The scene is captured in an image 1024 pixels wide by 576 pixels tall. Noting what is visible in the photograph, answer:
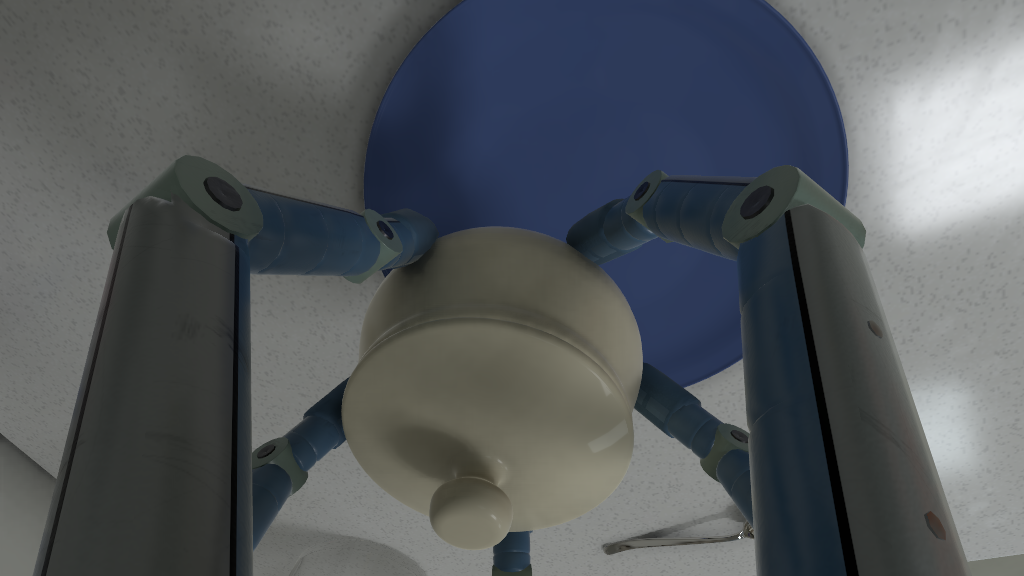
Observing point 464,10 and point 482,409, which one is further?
point 464,10

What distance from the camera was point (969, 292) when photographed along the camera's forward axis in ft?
0.801

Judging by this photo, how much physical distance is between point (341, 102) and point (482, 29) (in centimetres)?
7.3

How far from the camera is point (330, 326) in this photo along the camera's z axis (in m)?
0.291

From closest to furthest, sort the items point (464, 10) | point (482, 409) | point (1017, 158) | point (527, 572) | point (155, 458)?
point (155, 458) < point (482, 409) < point (527, 572) < point (464, 10) < point (1017, 158)

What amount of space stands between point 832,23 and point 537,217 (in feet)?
0.438

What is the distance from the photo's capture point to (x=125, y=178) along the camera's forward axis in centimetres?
25.6

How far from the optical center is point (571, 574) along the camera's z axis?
0.389 metres

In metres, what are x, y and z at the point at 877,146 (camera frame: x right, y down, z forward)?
(0.150, -0.058, 0.215)

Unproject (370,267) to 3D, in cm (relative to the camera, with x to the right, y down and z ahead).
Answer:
(-3.1, -0.4, 11.5)

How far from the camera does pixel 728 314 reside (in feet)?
0.815

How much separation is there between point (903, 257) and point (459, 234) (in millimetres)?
213

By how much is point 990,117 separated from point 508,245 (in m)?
0.207

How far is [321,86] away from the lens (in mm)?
224

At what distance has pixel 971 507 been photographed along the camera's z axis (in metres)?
0.315

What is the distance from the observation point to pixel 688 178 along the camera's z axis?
107 mm

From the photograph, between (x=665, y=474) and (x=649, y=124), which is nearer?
(x=649, y=124)

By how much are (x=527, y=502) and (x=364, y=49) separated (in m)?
0.184

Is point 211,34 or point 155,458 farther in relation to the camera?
point 211,34

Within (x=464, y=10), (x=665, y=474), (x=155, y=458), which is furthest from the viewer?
(x=665, y=474)

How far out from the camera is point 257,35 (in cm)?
21.6

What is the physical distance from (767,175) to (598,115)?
0.475ft

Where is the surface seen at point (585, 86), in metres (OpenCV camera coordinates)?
(0.029, -0.080, 0.208)
